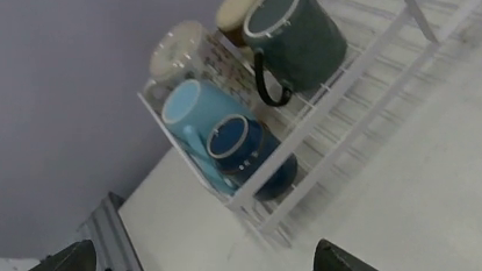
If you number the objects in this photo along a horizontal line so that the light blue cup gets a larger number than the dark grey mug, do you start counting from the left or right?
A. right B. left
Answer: A
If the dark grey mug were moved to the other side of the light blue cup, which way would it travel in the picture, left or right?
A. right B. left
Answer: B
